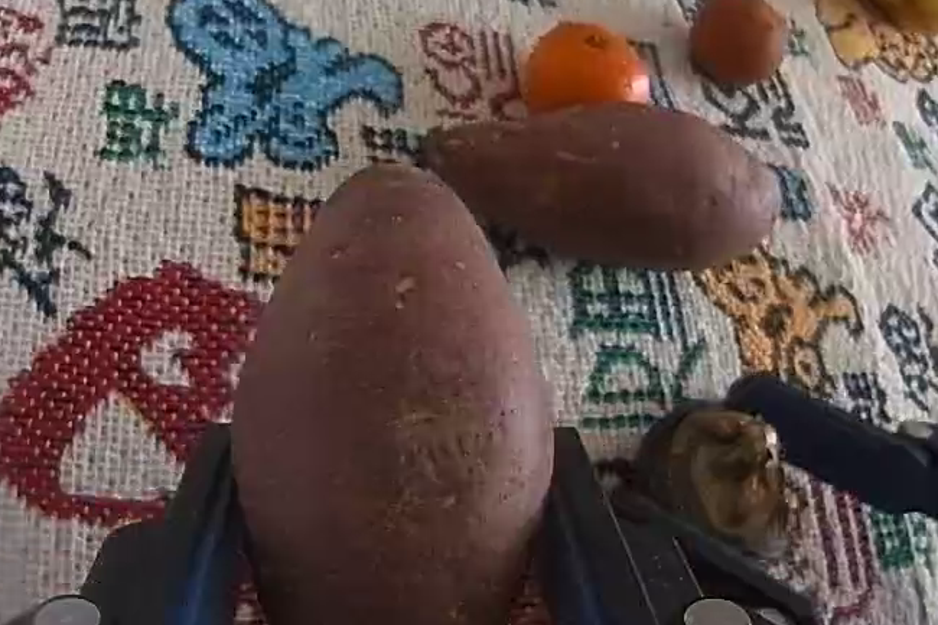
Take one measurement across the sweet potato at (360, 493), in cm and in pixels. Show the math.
Real span ≈ 3.6 cm
Edge pixels: (234, 459), (529, 540)
Apparent span = √((529 − 234)² + (540 − 459)²) = 306 px
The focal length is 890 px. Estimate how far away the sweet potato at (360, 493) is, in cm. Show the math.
Distance from the camera = focal length × real span / apparent span = 890 × 3.6 / 306 = 10.5 cm
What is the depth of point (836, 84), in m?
0.29
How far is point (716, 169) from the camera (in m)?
0.20
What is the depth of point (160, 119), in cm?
20.3
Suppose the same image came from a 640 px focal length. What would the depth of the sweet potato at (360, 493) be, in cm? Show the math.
Distance from the camera = focal length × real span / apparent span = 640 × 3.6 / 306 = 7.5 cm
